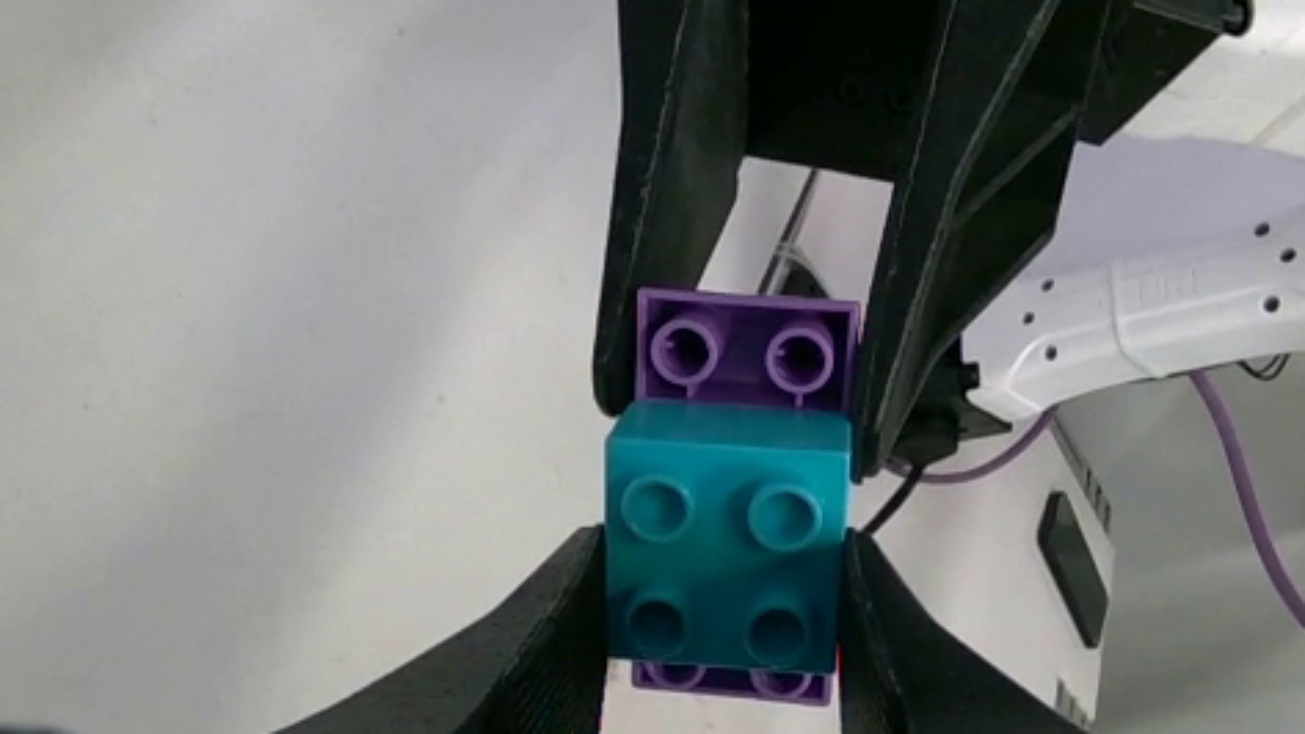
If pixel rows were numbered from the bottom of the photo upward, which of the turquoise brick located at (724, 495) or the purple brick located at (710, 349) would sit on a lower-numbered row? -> the turquoise brick
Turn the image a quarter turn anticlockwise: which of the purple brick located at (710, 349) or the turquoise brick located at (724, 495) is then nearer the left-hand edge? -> the purple brick
